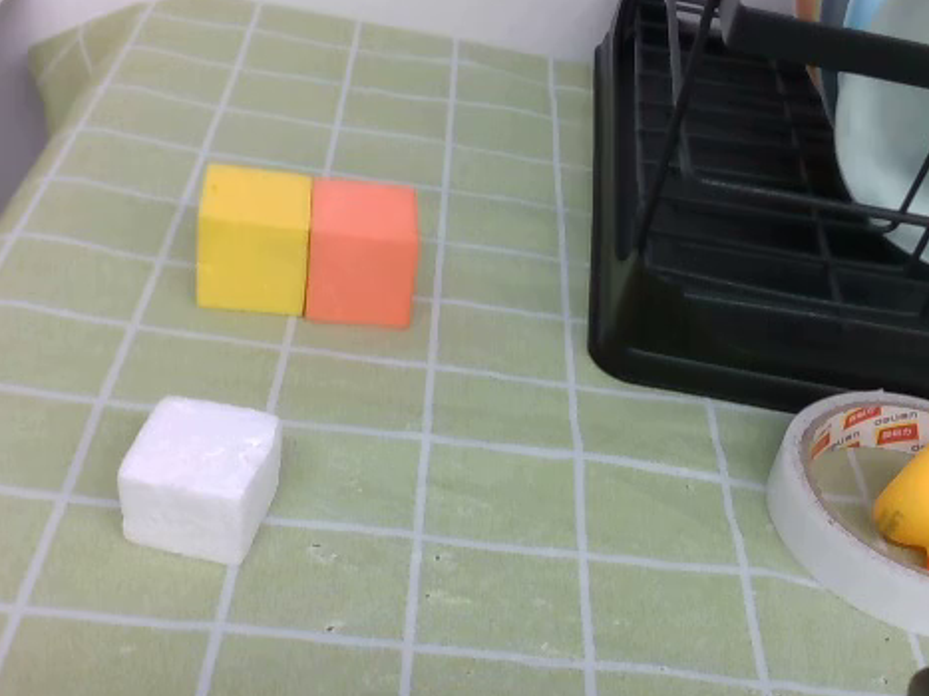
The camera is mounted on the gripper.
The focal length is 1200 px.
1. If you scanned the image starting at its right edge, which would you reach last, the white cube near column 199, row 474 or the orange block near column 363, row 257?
The white cube
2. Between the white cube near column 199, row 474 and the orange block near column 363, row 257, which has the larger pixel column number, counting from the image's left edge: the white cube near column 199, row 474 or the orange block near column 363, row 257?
The orange block
